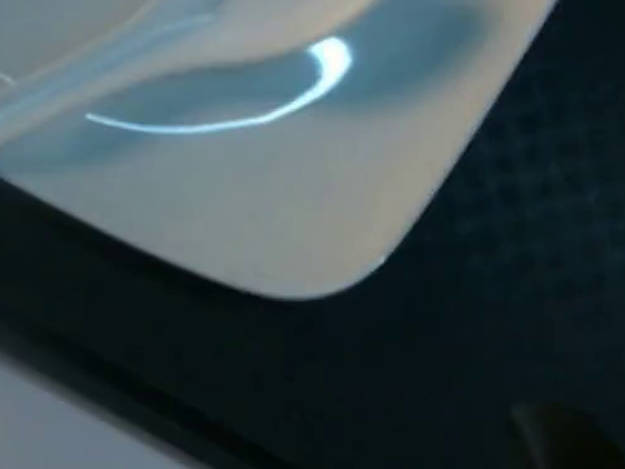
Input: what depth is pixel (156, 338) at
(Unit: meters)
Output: 0.318 meters
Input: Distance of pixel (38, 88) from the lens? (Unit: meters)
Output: 0.303 meters
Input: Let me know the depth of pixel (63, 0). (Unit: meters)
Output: 0.305 meters
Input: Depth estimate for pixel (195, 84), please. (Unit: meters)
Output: 0.314 meters
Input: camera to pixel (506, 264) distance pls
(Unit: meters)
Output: 0.346 meters
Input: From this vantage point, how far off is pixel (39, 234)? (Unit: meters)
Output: 0.309 meters
